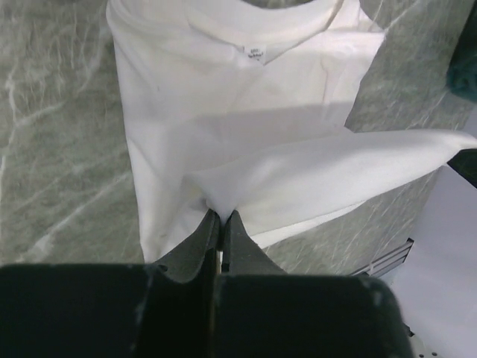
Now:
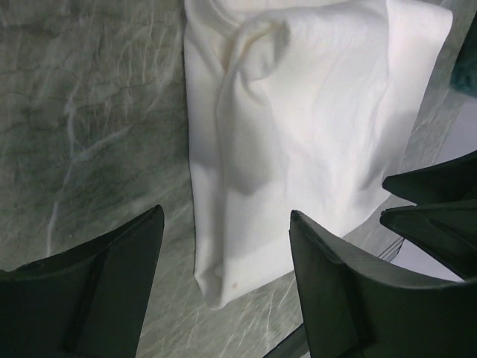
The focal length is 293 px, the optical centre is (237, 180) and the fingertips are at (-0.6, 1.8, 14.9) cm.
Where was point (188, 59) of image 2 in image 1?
[117, 58]
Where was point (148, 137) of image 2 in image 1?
[82, 112]
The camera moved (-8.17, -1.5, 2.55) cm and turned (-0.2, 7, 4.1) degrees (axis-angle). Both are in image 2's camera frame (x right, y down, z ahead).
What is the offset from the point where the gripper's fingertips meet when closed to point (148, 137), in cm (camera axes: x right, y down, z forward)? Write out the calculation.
Match in image 1: (82, 112)
Lens distortion: small
Without the rotation = (82, 112) rotated by (0.2, -7, -4.1) degrees = (28, 119)
Disparity in x = 28 - 148 = -120 px
Pixels from centre = 28 - 237 = -209 px
Depth = (focal length · move right - pixels from centre · move ahead) / disparity = (293 · (-8.17) - (-209) · 2.55) / (-120) = (-2393.81 - (-532.95)) / (-120) = -1860.86 / (-120) = 15.5 cm
Right of the camera = (x - centre x) · depth / focal length = (148 - 237) · 15.5 / 293 = -4.7 cm
Down from the camera = (y - centre y) · depth / focal length = (137 - 180) · 15.5 / 293 = -2.3 cm
From the fingertips = (right, down, depth) - fingertips = (-4.7, -2.3, 15.5) - (-0.6, 1.8, 14.9) = (-4.1, -4.1, 0.6) cm
If I closed now, would that point be between the fingertips? no
